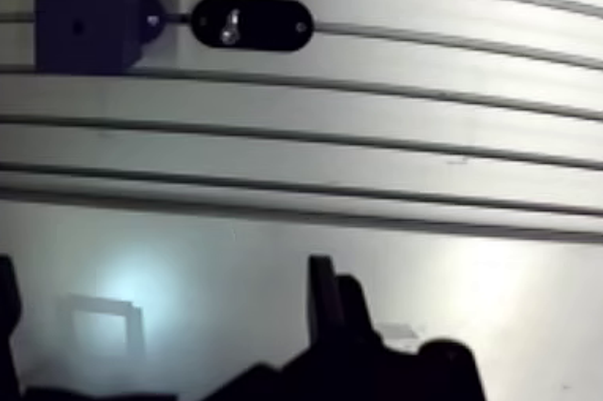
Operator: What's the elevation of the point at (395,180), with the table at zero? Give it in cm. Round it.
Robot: About 0 cm
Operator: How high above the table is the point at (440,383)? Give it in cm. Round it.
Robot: About 44 cm
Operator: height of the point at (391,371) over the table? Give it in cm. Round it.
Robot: About 43 cm
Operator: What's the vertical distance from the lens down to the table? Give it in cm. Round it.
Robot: About 53 cm
